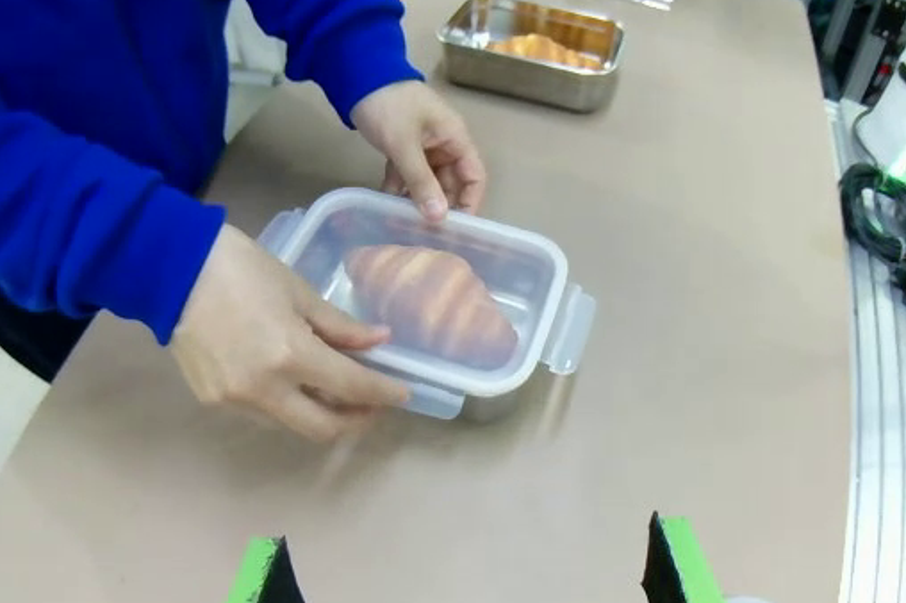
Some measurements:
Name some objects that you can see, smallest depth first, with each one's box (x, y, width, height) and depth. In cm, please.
croissant: [344, 244, 173, 125]; 43.3 cm
rectangular metal container: [259, 187, 337, 234]; 46.8 cm
croissant: [489, 34, 114, 36]; 61.8 cm

